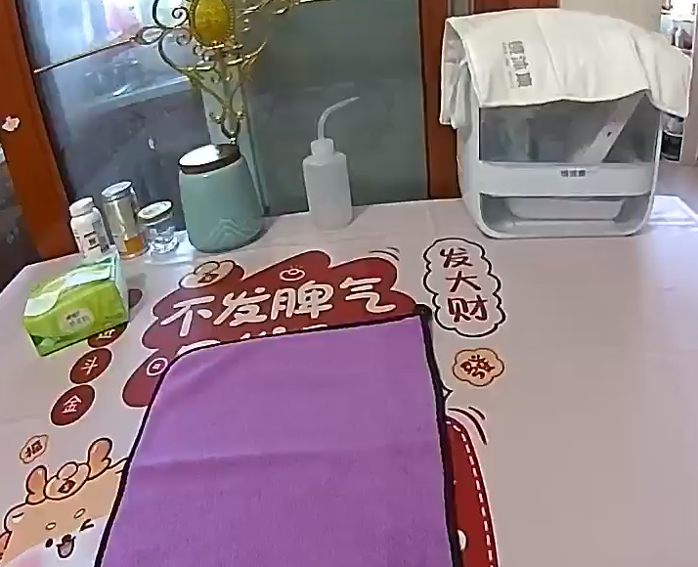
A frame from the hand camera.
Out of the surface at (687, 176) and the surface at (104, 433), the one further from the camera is the surface at (687, 176).
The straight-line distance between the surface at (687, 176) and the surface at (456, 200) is 2583 mm.
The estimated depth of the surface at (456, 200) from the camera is 900 mm.
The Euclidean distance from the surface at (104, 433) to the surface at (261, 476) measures 197 mm.
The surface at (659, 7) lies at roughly 738 mm from the camera.
